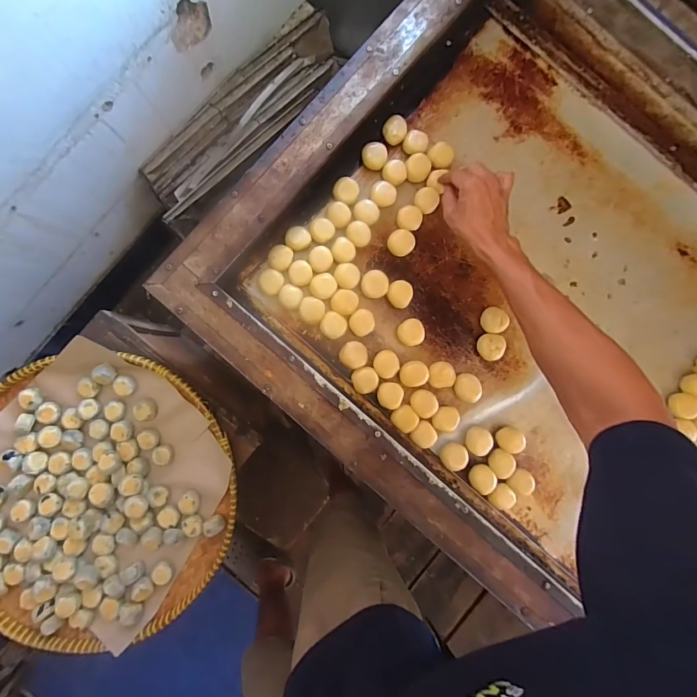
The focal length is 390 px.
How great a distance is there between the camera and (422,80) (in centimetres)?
60.1

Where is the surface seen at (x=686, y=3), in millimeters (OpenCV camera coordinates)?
(430, -447, 526)

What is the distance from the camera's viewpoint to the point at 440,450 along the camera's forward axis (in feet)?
2.01

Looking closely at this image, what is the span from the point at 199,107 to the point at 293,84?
0.784ft

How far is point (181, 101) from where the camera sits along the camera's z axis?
2.713 ft

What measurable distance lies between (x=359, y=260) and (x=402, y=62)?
272 millimetres

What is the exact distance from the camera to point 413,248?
0.60 metres

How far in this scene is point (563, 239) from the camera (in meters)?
0.65

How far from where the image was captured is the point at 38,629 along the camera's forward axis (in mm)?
642

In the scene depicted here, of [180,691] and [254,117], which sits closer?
[254,117]

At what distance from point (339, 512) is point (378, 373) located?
0.38 meters

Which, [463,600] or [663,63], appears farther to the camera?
[463,600]

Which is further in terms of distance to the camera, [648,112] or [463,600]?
[463,600]

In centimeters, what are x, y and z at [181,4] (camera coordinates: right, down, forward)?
(-31.1, -63.9, 64.7)

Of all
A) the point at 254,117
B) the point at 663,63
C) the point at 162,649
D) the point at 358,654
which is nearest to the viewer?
the point at 358,654

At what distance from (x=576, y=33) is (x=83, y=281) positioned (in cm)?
120.0

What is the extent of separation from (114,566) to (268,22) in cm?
122.6

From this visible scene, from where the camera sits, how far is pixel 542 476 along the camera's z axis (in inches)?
25.31

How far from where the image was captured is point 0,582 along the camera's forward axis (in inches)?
24.90

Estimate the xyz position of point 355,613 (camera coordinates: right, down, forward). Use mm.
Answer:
(4, 372, 589)

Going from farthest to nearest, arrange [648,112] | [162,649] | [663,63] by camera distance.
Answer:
[162,649], [648,112], [663,63]

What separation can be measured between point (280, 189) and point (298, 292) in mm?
146

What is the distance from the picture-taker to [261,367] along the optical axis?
1.645ft
